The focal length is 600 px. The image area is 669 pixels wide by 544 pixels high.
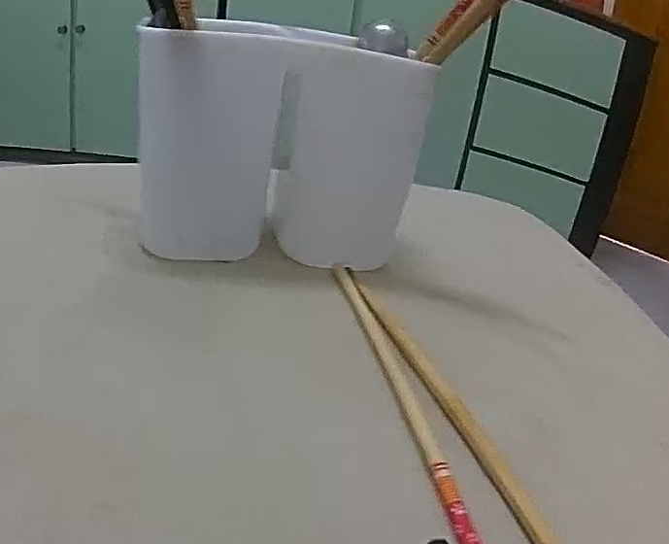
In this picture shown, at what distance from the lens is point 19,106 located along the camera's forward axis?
175.8 cm

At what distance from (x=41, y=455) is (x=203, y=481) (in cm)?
5.7

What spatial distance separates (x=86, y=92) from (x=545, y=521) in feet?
6.128

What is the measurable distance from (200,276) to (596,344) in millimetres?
229

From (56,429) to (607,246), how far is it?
2326 mm

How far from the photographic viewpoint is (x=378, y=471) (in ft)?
0.669

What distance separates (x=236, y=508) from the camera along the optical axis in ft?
0.577

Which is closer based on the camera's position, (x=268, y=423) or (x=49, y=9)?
(x=268, y=423)

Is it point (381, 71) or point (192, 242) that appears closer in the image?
point (381, 71)

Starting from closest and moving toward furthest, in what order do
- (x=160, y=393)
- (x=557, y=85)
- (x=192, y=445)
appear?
(x=192, y=445)
(x=160, y=393)
(x=557, y=85)

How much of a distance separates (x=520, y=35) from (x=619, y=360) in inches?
56.54

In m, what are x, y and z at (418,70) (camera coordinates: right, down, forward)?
(0.044, -0.099, 0.281)

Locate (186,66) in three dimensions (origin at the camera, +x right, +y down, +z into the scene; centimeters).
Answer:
(-6.2, -9.6, 25.7)

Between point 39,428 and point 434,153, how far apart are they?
1.621 meters

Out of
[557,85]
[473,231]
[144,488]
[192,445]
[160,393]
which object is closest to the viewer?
[144,488]

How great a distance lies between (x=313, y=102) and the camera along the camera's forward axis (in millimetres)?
285

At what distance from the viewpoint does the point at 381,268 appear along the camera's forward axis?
34.9 centimetres

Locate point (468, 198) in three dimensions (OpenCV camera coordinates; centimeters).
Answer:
(11.6, -6.6, 50.8)

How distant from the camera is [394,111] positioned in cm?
29.2

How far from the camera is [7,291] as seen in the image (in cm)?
25.9

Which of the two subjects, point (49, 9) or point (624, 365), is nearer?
point (624, 365)

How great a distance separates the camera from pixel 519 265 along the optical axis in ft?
1.329

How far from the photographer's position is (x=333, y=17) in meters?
1.562
